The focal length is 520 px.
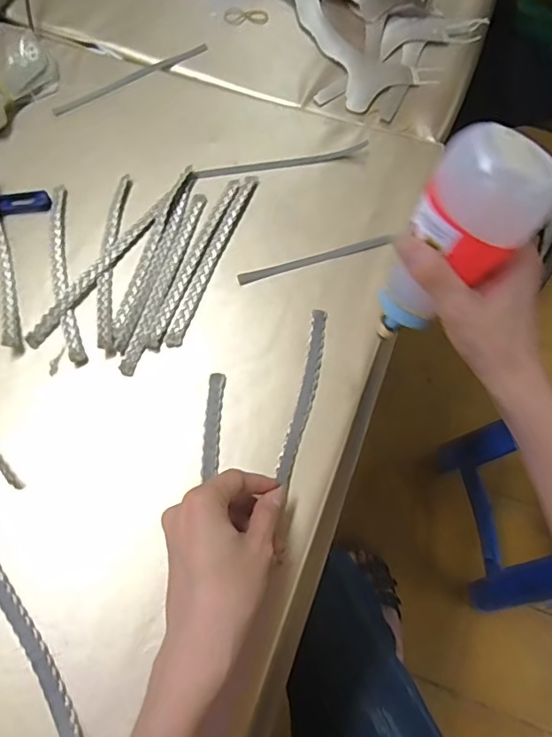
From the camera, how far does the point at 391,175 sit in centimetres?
51.5

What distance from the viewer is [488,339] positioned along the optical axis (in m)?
0.325

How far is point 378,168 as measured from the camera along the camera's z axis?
0.521 meters

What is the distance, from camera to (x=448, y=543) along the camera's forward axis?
1071 millimetres

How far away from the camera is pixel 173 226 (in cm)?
48.6

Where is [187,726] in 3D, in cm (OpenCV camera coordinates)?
(-4.4, 17.9, 26.0)

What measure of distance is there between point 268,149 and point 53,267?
23.8cm

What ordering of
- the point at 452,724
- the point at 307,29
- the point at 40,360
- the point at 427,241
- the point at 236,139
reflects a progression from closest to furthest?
the point at 427,241 < the point at 40,360 < the point at 236,139 < the point at 307,29 < the point at 452,724

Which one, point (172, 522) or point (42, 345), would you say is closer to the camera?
point (172, 522)

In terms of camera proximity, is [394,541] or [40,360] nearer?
[40,360]

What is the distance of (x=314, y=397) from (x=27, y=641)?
26.7cm

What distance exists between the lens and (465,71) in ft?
1.964

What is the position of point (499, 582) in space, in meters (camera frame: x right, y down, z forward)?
(0.409, 0.391, 0.951)

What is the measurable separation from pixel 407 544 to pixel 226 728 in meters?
0.824

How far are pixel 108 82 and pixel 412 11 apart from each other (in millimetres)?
364

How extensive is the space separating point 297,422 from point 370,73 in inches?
16.40

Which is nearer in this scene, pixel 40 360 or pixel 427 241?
pixel 427 241

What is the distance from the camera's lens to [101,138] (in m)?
0.527

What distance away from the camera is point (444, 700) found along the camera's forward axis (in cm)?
99.5

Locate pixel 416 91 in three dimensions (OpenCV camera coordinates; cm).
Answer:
(15.4, -30.3, 57.0)

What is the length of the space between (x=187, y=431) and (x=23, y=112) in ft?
1.288

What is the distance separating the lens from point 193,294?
1.508 ft

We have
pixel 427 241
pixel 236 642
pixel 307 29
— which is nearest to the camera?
pixel 236 642
